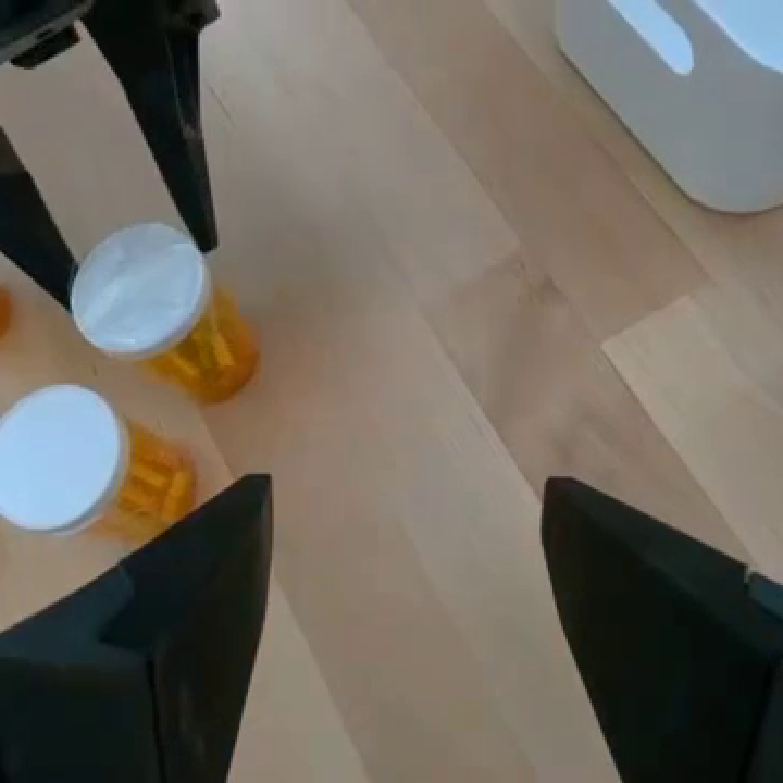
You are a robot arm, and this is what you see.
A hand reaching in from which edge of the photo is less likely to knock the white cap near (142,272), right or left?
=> Right
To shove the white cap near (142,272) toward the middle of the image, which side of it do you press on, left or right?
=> Left
